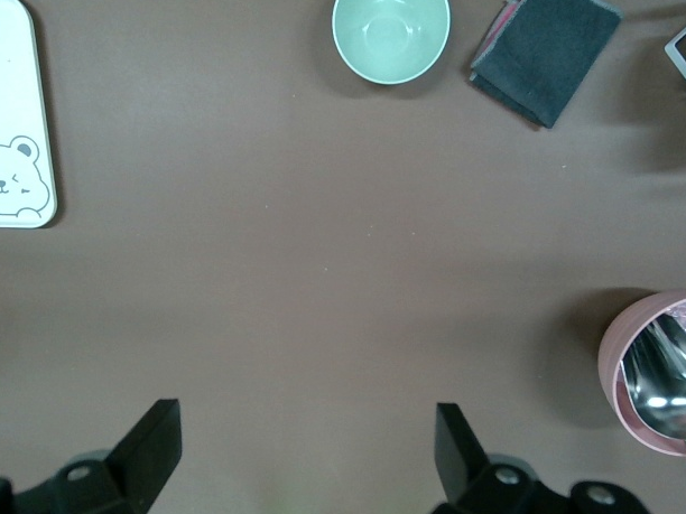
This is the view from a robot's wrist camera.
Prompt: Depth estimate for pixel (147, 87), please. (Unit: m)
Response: 0.499 m

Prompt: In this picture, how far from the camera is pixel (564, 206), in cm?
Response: 52.2 cm

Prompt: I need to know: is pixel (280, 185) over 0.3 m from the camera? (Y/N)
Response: Y

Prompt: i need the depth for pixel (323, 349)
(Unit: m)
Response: 0.567 m

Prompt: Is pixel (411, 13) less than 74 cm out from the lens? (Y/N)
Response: Y

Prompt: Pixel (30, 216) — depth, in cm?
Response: 53.2 cm

